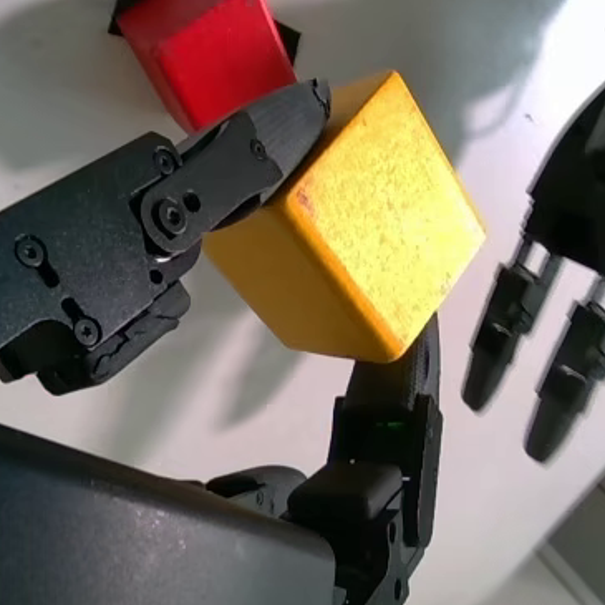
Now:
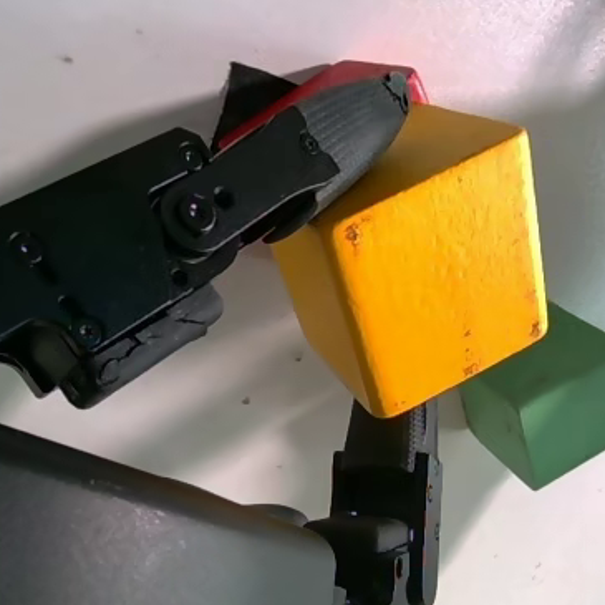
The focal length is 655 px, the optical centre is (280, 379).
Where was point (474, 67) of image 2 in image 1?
out of view
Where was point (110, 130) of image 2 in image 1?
[33, 6]
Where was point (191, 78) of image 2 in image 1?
out of view
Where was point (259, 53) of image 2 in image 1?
out of view
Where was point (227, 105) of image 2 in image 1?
out of view
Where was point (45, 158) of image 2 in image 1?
out of view
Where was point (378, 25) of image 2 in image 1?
out of view
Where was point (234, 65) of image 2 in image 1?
out of view
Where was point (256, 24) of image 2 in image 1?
out of view
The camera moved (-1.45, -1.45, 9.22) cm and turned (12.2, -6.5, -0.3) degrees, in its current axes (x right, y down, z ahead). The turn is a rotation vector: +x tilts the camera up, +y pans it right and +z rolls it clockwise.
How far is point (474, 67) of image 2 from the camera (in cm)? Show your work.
In image 1: out of view, so can't triangulate
Depth by eye: about 21.1 cm
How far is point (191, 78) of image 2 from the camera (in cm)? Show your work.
In image 1: out of view, so can't triangulate
Depth by eye: about 18.6 cm
